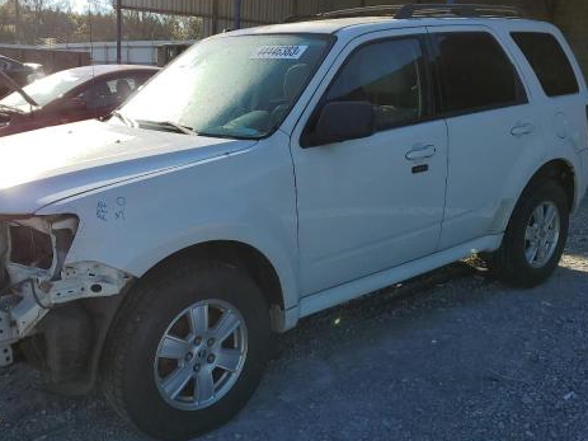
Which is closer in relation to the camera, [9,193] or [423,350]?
[9,193]

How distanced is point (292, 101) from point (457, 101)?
53.4 inches

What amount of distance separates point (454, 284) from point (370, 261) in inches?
65.1

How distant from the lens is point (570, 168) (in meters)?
5.18

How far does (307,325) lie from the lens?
171 inches

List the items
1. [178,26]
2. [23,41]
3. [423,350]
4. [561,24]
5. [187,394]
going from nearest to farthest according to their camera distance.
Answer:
[187,394] < [423,350] < [561,24] < [178,26] < [23,41]

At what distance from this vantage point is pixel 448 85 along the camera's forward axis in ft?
13.6

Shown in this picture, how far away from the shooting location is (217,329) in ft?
9.98

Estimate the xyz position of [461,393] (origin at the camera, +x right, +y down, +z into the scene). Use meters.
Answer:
(0.91, 0.94, 3.54)

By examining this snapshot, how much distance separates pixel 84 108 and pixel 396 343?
5.14 meters

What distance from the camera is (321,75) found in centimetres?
343

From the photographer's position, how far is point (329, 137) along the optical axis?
326 cm

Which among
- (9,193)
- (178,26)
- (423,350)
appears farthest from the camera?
(178,26)

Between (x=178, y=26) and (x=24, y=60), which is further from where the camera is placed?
(x=178, y=26)

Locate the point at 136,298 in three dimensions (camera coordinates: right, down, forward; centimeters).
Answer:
(-69, 34, 274)

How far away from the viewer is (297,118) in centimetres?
328

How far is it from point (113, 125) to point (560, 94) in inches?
133

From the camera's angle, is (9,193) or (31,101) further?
(31,101)

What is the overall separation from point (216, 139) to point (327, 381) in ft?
4.90

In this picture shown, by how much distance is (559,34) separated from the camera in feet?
17.1

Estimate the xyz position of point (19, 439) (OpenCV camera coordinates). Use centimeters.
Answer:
(-133, 106, 300)

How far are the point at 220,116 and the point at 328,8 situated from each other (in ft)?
54.8

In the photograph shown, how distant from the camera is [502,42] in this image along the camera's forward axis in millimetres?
4617
